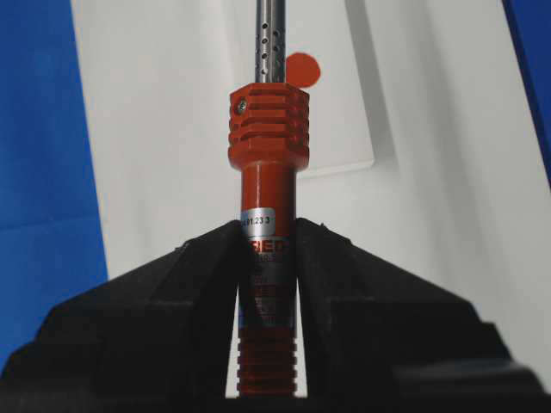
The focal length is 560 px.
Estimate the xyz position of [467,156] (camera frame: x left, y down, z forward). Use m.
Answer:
(-0.099, -0.029, 0.282)

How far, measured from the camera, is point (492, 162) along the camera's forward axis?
282 millimetres

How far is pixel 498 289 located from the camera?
27.2 cm

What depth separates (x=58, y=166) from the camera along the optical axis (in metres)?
0.296

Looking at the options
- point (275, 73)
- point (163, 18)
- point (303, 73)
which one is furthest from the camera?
point (163, 18)

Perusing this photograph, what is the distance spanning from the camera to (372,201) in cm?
27.9

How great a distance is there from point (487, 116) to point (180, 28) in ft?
0.545

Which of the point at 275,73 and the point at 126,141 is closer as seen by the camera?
the point at 275,73

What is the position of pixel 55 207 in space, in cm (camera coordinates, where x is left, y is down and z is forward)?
(11.3, -0.3, 29.3)

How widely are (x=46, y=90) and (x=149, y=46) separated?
0.060 metres

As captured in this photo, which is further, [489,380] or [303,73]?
[303,73]

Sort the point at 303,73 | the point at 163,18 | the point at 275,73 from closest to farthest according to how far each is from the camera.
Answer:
1. the point at 275,73
2. the point at 303,73
3. the point at 163,18

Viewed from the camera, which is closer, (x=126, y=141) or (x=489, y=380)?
(x=489, y=380)

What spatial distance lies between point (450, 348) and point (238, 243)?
85 mm

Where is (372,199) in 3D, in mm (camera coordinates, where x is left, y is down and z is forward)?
(-50, -8, 280)

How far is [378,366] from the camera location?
0.240ft

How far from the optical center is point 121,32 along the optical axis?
0.297 metres

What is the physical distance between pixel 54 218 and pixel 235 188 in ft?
0.318

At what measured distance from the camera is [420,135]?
0.933 ft

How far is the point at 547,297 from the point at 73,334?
0.252m

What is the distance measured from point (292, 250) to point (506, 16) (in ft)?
0.722

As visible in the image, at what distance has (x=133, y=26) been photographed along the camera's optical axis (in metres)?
0.297

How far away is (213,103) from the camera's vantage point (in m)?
0.289
